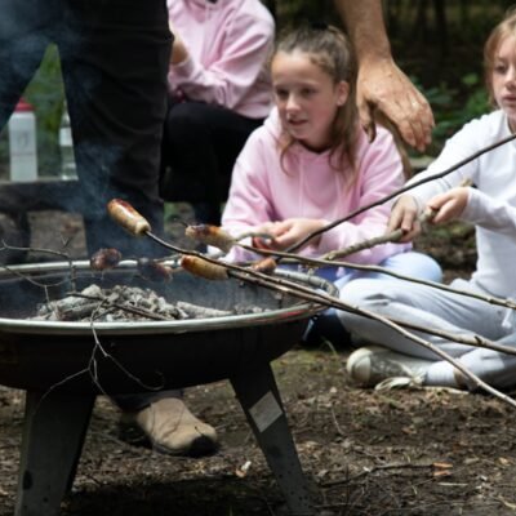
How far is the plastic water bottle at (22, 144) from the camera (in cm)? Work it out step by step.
Opposite edges: (21, 97), (23, 181)
Real size ≈ 40.6 cm
Size in pixels = √((23 - 21)² + (181 - 97)²) = 84 px
Focal length ≈ 1990 px
Depth = focal length × real size / size in pixels = 1990 × 40.6 / 84 = 961.8 cm
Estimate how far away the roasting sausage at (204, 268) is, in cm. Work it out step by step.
Opposite edges: (180, 260), (228, 277)
Real size ≈ 10.5 cm
Size in pixels = √((228 - 180)² + (277 - 260)²) = 51 px
Depth = focal length × real size / size in pixels = 1990 × 10.5 / 51 = 409.7 cm
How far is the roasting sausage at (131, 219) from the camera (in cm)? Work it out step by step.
Opposite edges: (110, 200), (145, 234)
Real size ≈ 10.3 cm
Size in pixels = √((145 - 110)² + (234 - 200)²) = 49 px
Depth = focal length × real size / size in pixels = 1990 × 10.3 / 49 = 418.3 cm
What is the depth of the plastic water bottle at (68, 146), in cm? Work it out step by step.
Opposite edges: (63, 104), (67, 179)
Real size ≈ 38.3 cm
Size in pixels = √((67 - 63)² + (179 - 104)²) = 75 px
Depth = focal length × real size / size in pixels = 1990 × 38.3 / 75 = 1016.2 cm
